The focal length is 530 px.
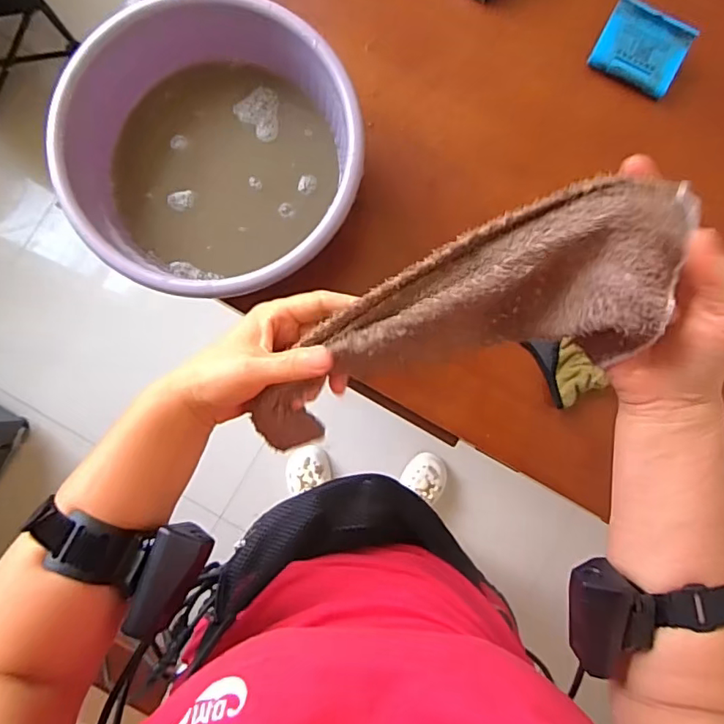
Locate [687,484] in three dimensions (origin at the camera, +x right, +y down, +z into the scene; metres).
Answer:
(0.203, 0.076, 0.322)

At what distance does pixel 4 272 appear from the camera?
1.503 meters

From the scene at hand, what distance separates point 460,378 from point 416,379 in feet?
0.165

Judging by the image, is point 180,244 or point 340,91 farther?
point 180,244

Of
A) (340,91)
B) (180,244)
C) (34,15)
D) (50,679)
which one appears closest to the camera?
(50,679)

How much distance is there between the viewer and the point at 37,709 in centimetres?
28.9

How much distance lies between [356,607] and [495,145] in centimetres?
52.0

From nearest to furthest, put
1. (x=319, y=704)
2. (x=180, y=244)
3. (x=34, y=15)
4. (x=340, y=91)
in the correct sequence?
(x=319, y=704) < (x=340, y=91) < (x=180, y=244) < (x=34, y=15)

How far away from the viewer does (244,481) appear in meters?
1.326

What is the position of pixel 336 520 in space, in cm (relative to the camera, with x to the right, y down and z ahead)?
(-2.2, 14.5, 48.6)

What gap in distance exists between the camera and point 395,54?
637 millimetres

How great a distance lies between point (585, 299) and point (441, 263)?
0.289ft

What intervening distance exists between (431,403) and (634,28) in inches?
19.37

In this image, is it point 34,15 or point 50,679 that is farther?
point 34,15

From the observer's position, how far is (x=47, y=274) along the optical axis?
5.115ft

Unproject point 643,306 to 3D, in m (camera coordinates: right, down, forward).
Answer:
(0.153, -0.030, 0.284)

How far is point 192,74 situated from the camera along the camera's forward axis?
59.5 centimetres

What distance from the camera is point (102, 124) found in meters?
0.574

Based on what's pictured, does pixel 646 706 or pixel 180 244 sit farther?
pixel 180 244

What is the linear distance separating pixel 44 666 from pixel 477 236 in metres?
0.358

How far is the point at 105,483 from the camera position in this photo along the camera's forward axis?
1.098 ft

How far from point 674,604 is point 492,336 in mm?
203

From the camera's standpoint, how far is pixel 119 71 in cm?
55.8
